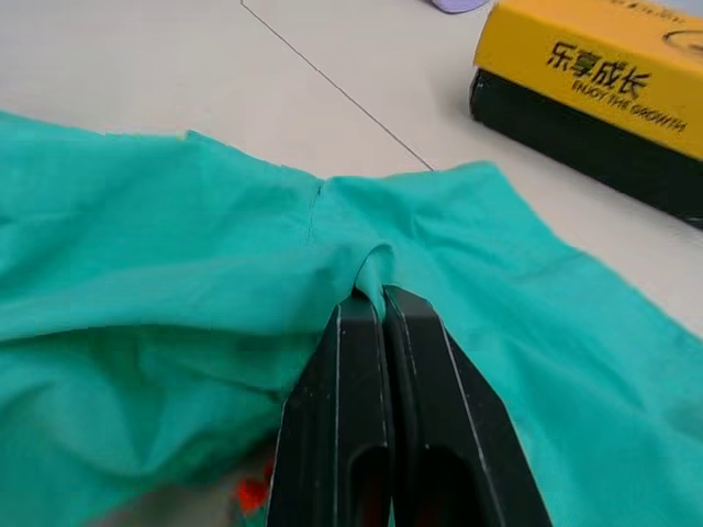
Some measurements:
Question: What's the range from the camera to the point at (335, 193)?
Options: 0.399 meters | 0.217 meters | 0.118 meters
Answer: 0.217 meters

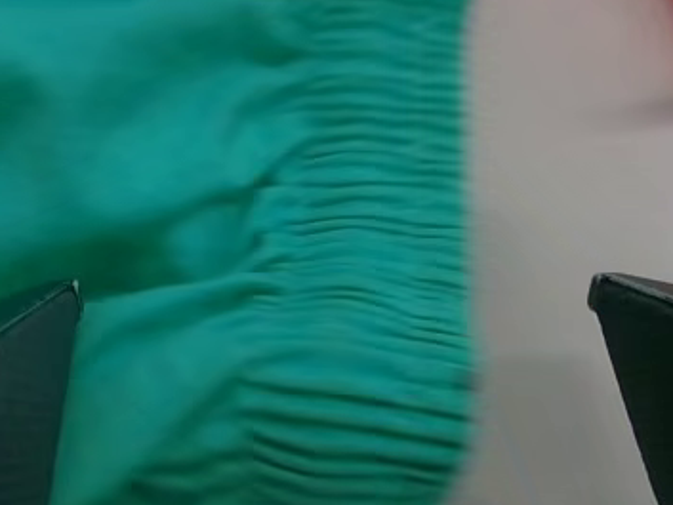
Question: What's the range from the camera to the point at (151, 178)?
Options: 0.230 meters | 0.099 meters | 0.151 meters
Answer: 0.099 meters

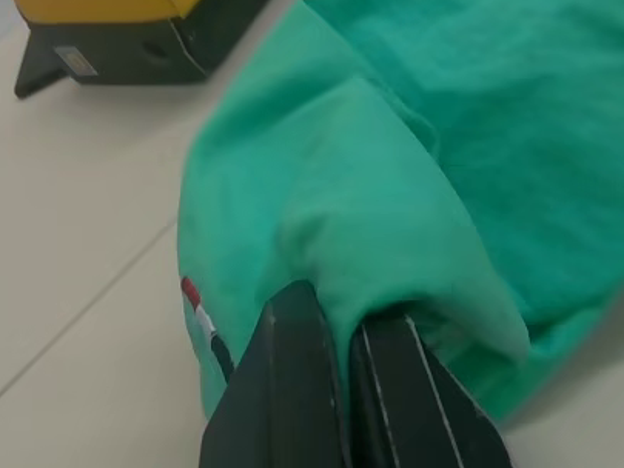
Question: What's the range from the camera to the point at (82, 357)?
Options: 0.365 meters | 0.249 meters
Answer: 0.249 meters

